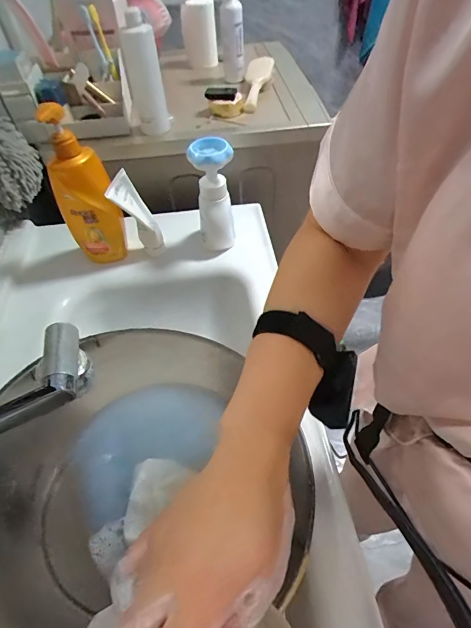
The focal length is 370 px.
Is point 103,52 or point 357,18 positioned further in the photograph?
point 357,18

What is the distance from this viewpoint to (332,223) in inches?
11.67

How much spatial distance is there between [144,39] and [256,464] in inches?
28.02

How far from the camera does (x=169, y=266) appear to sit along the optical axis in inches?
26.89

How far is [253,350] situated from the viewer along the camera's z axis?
294 millimetres

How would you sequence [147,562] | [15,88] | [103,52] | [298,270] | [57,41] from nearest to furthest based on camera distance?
[147,562], [298,270], [15,88], [103,52], [57,41]

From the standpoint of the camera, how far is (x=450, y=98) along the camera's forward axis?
0.602 feet

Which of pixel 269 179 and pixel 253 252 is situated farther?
pixel 269 179

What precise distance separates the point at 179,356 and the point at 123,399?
10.5 centimetres

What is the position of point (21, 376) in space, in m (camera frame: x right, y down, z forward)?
(-0.255, 0.075, 0.440)

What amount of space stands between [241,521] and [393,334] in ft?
0.541

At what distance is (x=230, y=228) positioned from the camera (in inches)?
26.51

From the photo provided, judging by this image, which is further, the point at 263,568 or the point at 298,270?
the point at 298,270

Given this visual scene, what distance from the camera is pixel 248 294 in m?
0.717

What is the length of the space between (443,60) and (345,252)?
0.153 m

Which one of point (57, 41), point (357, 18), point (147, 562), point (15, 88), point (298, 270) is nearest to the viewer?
point (147, 562)

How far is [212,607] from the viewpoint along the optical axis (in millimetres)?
193

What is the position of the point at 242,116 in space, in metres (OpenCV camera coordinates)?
(0.015, -0.420, 0.785)

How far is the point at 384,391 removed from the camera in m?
0.292

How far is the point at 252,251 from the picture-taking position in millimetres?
694

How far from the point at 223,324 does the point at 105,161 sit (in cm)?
38.9

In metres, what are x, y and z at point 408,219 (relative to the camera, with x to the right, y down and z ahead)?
(0.119, -0.065, 0.253)

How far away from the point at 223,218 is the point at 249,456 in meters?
0.492
